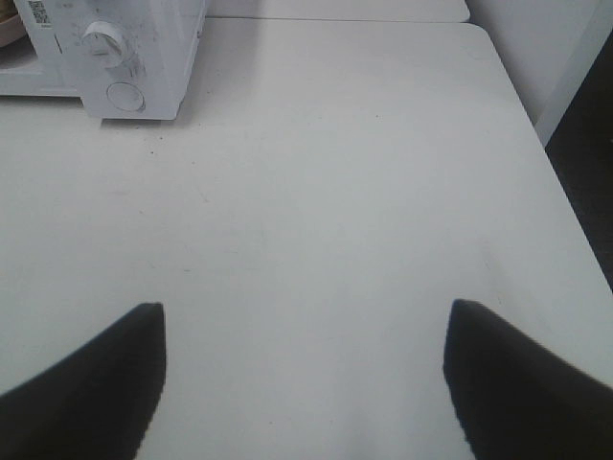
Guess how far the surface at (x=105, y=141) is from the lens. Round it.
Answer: 50cm.
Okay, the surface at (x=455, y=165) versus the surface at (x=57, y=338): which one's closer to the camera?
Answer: The surface at (x=57, y=338).
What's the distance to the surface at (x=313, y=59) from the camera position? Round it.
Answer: 61cm.
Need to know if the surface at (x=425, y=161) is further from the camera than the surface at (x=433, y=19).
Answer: No.
